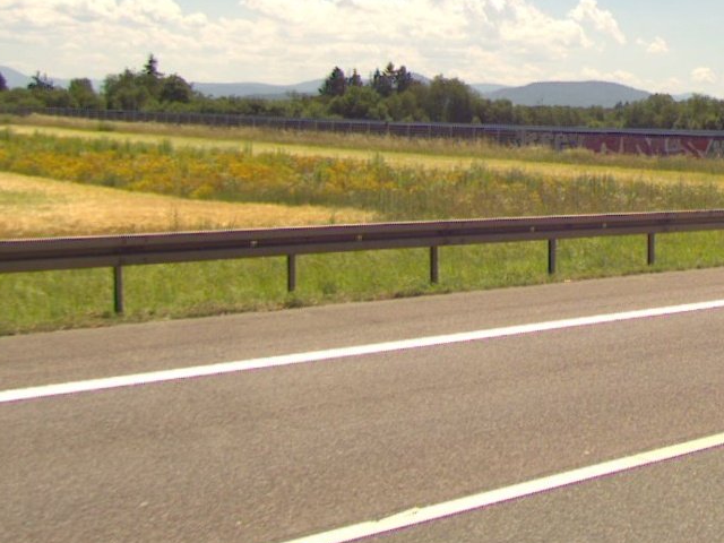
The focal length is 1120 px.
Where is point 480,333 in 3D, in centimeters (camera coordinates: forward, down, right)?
(985, 52, 105)

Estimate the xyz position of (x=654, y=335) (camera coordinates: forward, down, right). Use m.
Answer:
(9.43, 0.54, 2.51)

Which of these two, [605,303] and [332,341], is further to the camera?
[605,303]

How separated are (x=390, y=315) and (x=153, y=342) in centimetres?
243

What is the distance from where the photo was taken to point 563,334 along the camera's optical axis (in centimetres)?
956

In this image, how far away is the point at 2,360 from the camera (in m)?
9.25

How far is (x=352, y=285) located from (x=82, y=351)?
203 inches

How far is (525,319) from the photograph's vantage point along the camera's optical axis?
10.5 m

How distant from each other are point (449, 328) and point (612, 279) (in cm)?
419

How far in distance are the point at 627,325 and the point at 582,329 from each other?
515mm

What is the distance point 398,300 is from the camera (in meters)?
12.2

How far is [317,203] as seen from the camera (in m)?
27.1

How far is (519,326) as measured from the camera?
10521 millimetres

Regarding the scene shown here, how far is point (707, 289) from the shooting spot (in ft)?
41.2

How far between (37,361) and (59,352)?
13.9 inches

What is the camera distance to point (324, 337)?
9.75 metres

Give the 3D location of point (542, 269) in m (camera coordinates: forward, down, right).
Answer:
(15.80, 0.00, 2.58)

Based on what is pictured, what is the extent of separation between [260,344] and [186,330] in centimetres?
109

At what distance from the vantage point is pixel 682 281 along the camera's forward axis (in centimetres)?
1344
